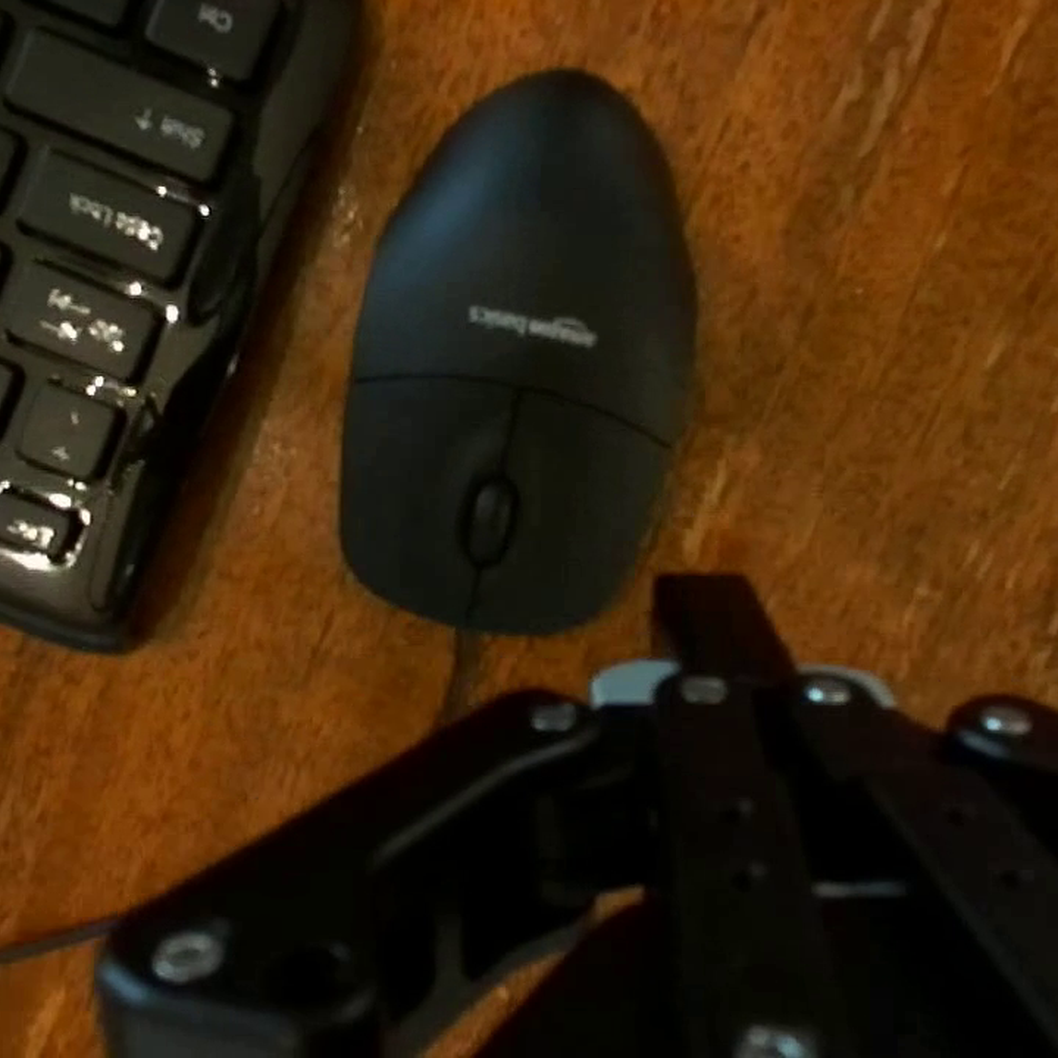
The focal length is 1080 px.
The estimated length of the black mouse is 0.10 m.
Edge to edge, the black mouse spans 0.06 m.
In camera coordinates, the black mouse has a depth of 0.18 m.
